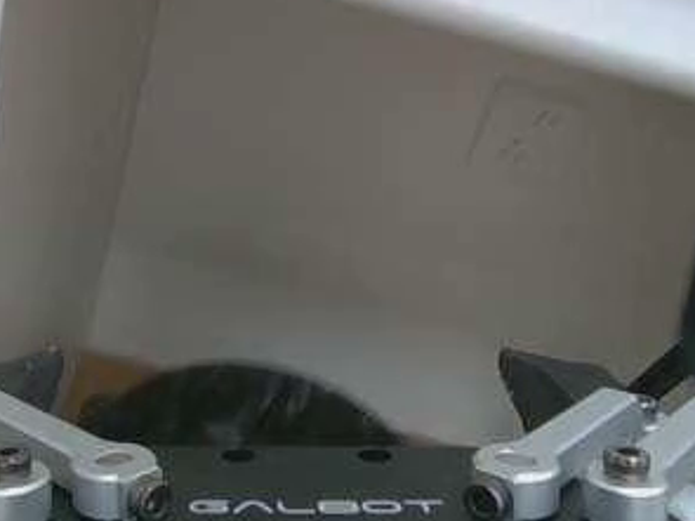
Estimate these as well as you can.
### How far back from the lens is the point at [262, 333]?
89.8 centimeters or so.

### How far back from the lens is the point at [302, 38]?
75.9 centimeters or so.

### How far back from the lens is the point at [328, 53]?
76.5 centimeters or so.

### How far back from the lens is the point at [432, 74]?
77.5 centimeters or so.

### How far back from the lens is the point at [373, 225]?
84.3 centimeters or so.

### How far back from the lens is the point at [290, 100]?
78.6 centimeters or so.

